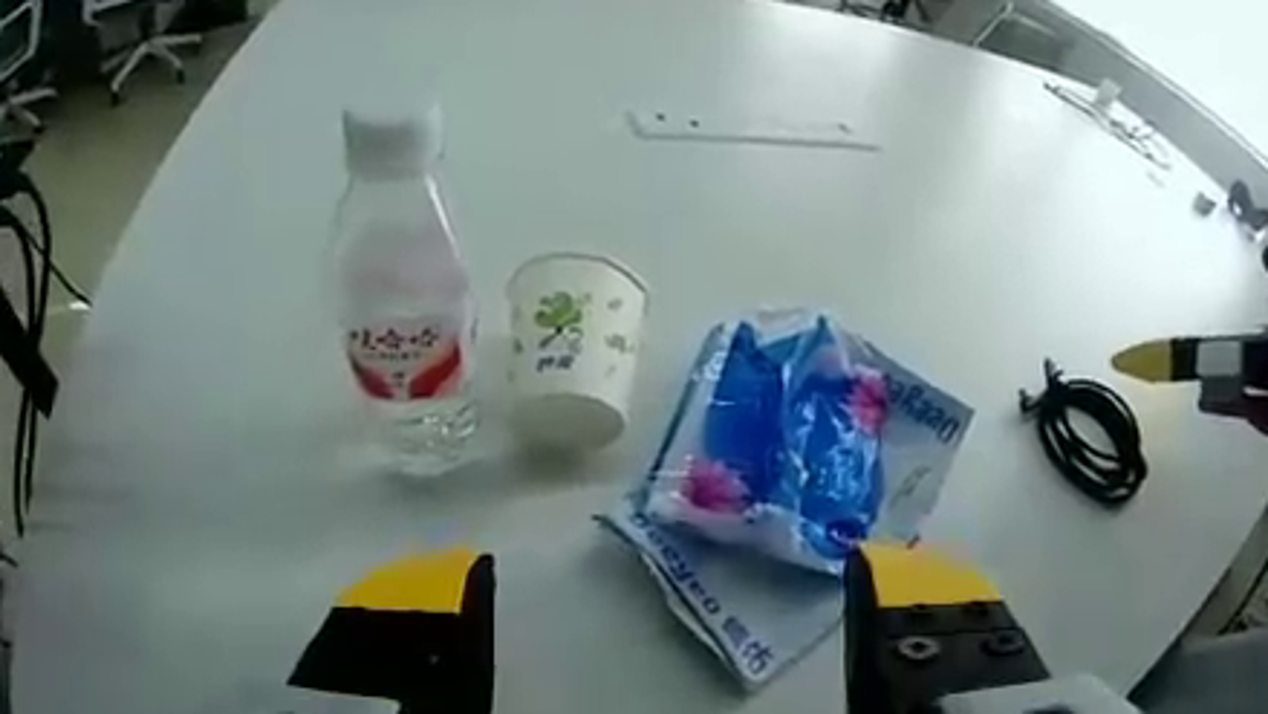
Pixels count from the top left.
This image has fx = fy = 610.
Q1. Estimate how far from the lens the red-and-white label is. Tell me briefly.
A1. Looking through the camera, the red-and-white label is about 199 mm away.

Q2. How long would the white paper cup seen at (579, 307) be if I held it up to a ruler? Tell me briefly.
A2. In real life, the white paper cup seen at (579, 307) is about 93 mm long.

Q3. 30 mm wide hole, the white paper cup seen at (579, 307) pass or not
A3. no

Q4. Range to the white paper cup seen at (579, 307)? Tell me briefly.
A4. Looking through the camera, the white paper cup seen at (579, 307) is about 280 mm away.

